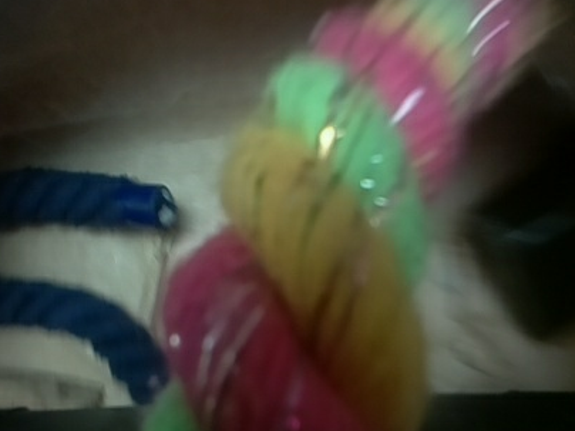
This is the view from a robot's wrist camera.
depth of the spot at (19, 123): 0.147 metres
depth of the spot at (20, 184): 0.144 metres
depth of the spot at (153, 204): 0.141 metres
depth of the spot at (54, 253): 0.154 metres
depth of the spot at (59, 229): 0.154 metres
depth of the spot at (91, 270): 0.153 metres
